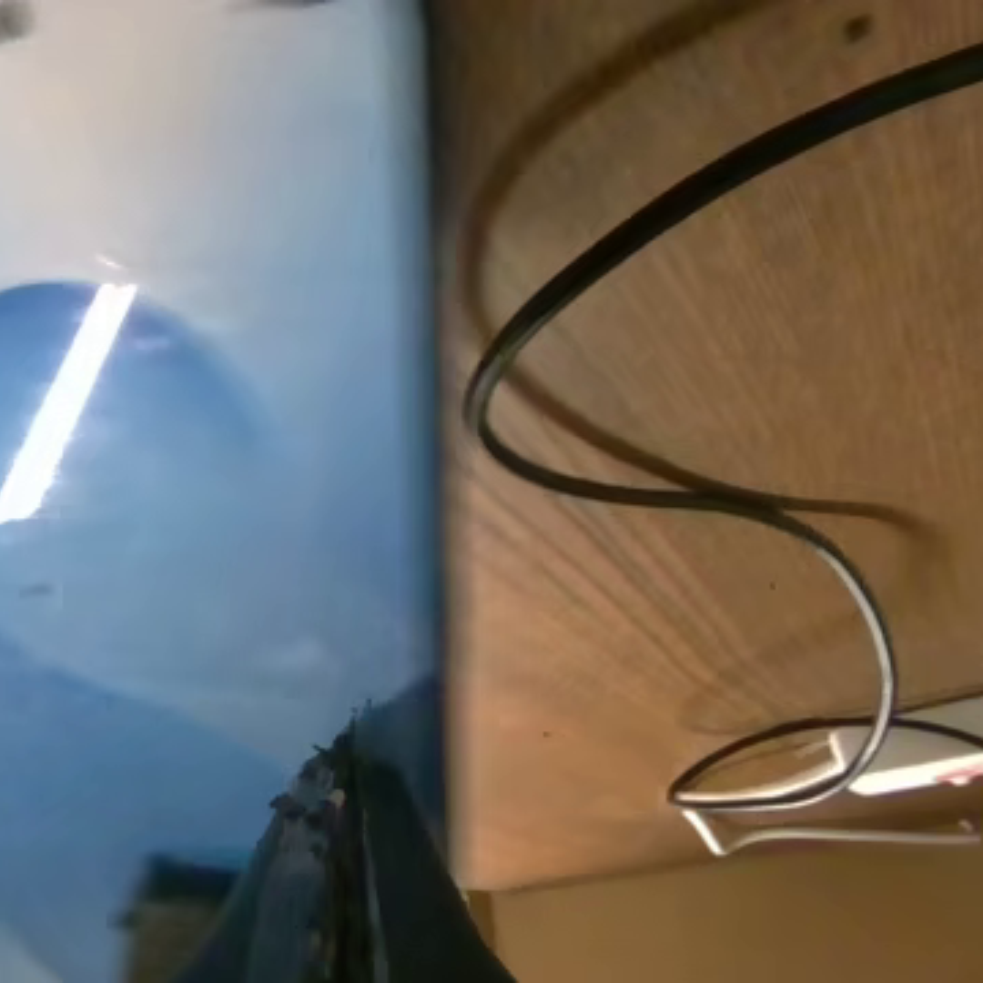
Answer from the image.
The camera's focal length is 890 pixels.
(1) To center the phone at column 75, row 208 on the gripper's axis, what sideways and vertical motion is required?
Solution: It's 4.4 centimetres to the left and 5.2 centimetres up.
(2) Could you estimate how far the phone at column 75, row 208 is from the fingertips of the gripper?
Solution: Around 9.7 centimetres to the phone at column 75, row 208.
